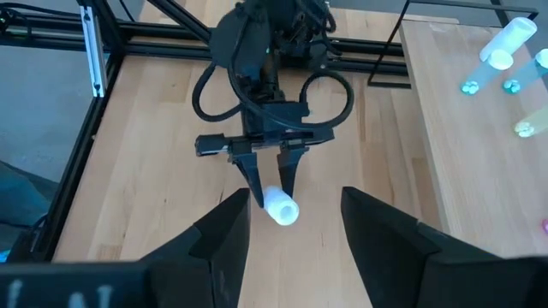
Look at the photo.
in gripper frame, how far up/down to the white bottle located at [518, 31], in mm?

79 mm up.

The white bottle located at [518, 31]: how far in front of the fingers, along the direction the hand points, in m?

About 0.30 m.

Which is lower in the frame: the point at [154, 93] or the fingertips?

The fingertips.

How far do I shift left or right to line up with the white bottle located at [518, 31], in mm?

315 mm to the right.

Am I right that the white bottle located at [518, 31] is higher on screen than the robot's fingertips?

Yes.

